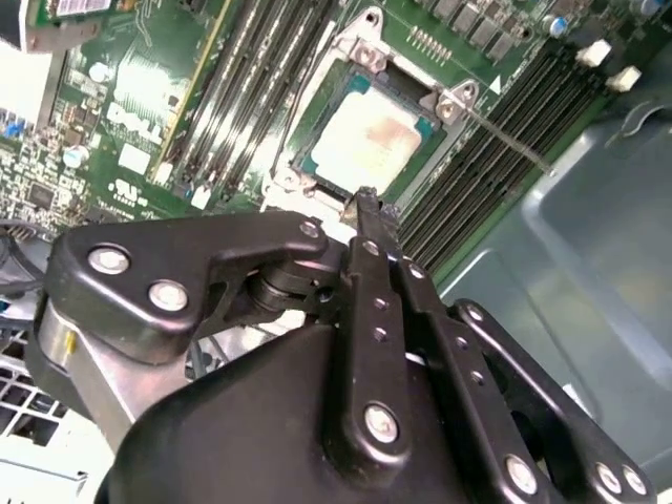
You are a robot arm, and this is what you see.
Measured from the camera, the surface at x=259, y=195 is 0.223 metres away.
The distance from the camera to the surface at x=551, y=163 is 0.216 metres.
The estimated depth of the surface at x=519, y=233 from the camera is 0.219 metres.
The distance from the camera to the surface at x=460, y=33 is 0.179 metres.
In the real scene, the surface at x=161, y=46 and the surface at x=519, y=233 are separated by 0.195 metres, point to point.
